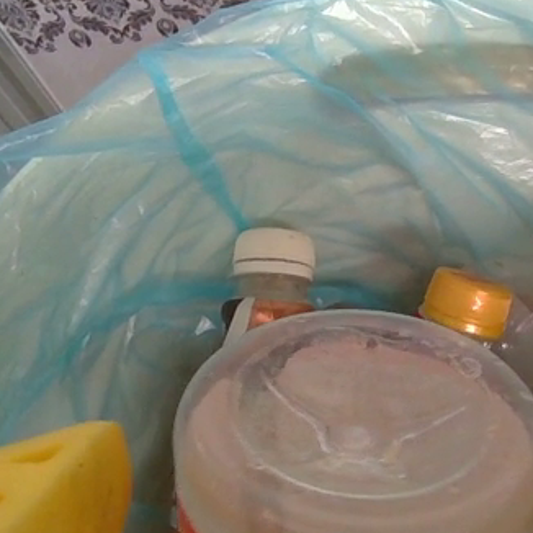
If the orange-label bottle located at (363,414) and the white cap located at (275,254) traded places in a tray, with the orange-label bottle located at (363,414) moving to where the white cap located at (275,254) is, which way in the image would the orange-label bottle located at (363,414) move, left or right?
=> Left
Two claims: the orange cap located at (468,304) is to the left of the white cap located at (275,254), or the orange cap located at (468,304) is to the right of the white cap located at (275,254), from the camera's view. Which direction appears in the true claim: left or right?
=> Right
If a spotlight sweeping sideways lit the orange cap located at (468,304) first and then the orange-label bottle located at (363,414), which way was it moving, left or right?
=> Left
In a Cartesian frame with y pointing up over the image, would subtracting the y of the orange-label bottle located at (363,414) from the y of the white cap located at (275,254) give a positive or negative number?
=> Positive
